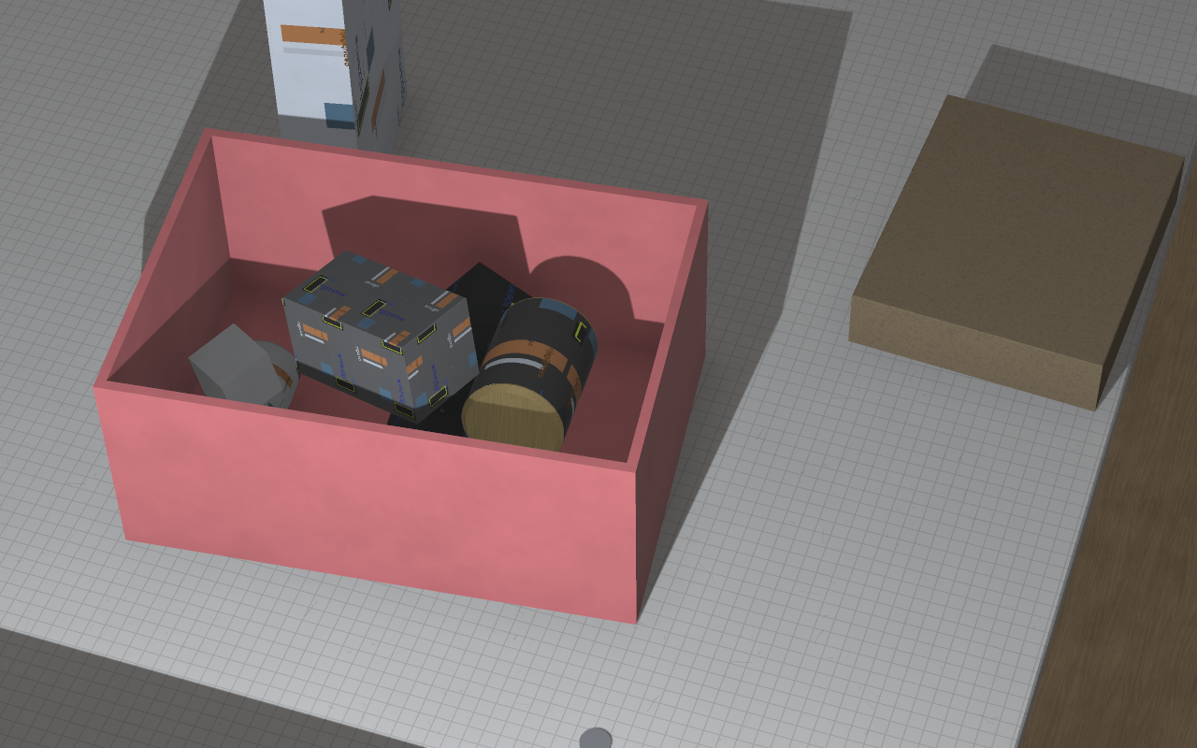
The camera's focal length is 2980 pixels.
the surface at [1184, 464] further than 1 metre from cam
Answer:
yes
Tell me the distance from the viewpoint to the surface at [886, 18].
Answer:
2.53 metres
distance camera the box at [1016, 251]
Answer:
2.28 metres
